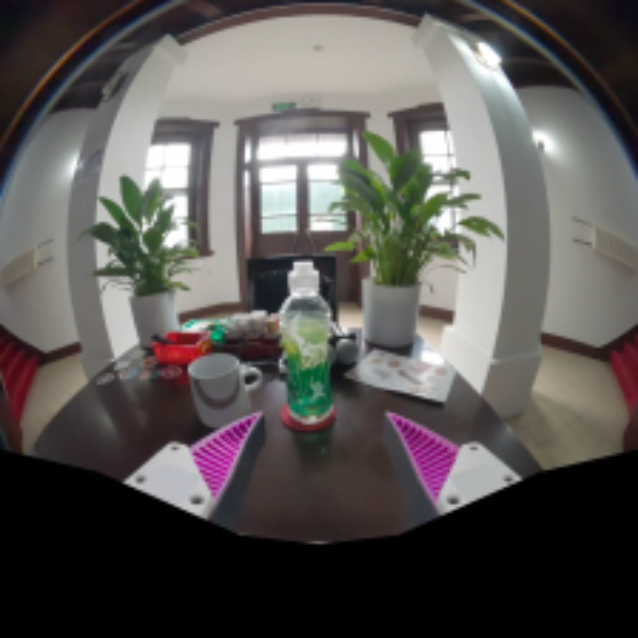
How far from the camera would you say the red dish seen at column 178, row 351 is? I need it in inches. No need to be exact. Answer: 19 inches
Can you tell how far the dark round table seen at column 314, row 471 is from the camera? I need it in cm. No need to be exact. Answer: 25 centimetres
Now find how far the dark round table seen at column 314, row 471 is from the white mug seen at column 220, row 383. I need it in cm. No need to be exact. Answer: 16 centimetres
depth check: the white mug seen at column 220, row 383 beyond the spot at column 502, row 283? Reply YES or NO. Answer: NO
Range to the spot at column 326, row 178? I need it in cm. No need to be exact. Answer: 341 centimetres
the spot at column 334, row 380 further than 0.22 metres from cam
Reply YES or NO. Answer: YES
